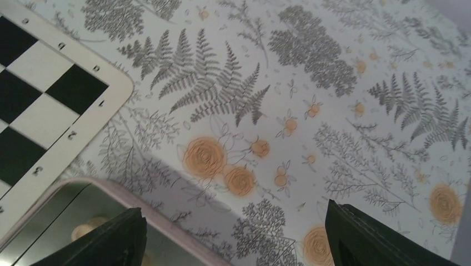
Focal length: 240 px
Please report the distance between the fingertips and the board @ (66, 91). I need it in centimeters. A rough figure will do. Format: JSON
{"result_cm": 21}
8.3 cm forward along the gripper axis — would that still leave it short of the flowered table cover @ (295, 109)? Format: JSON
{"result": true}
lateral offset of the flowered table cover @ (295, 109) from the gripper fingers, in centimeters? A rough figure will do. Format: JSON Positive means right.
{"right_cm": 6}
